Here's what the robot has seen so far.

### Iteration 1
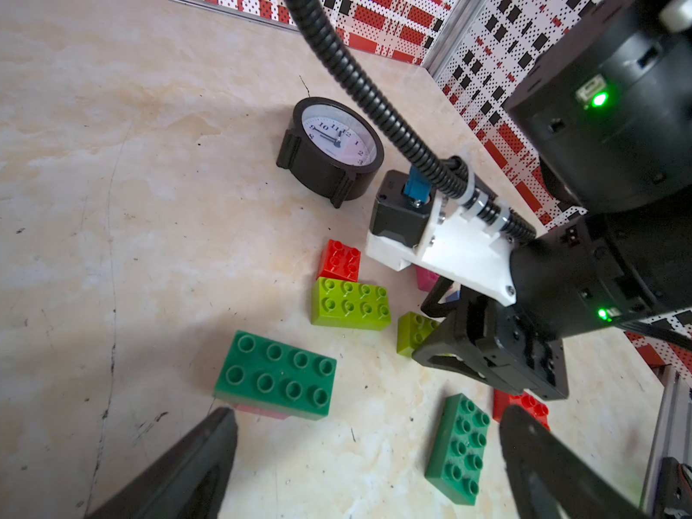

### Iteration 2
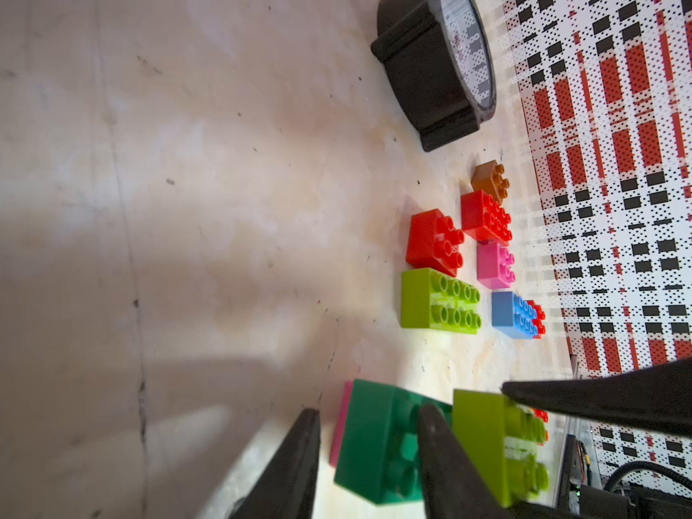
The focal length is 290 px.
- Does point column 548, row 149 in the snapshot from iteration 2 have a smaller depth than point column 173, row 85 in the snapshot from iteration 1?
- No.
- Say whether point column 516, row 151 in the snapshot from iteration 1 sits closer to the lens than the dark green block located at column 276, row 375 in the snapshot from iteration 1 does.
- No.
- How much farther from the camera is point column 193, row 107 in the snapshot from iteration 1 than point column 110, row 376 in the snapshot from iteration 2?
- 21.6 cm.
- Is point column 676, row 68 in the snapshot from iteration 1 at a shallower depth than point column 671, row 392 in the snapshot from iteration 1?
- Yes.
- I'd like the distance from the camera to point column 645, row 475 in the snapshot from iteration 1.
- 31.3 cm.
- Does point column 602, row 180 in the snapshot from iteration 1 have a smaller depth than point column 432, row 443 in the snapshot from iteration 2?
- No.
